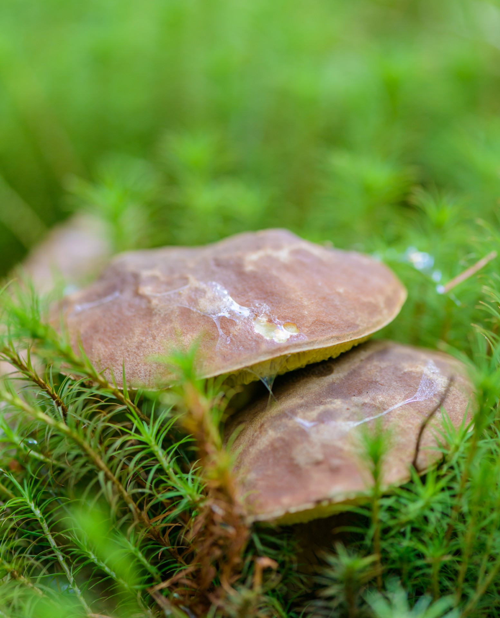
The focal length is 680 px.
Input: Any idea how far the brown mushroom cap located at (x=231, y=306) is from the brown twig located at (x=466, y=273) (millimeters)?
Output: 69 mm.
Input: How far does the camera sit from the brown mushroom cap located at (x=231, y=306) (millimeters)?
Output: 151 mm.
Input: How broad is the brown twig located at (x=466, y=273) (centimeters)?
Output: 0.2 cm.
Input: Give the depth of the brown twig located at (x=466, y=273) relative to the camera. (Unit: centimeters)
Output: 18.0 cm.
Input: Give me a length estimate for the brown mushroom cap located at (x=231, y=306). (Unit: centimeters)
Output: 7.8 cm.
